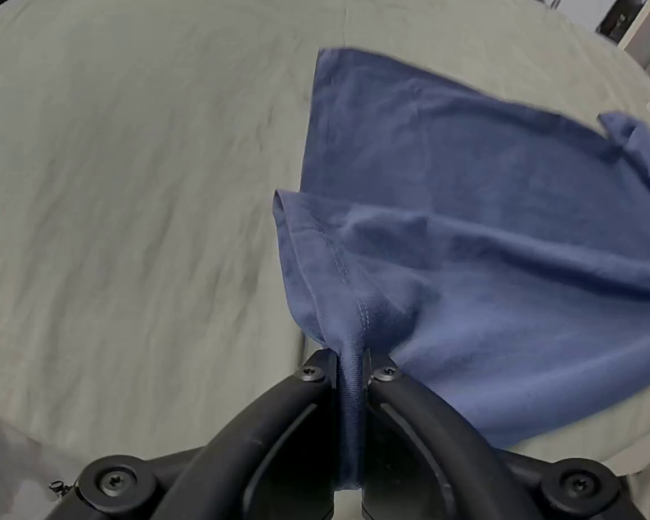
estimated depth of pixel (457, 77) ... 11.3 in
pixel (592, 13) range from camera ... 57.0 in
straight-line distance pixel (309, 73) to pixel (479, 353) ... 10.1 in
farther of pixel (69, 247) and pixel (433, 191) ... Pixel (433, 191)
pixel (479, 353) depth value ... 6.3 in
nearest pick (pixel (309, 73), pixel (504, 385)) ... Pixel (504, 385)
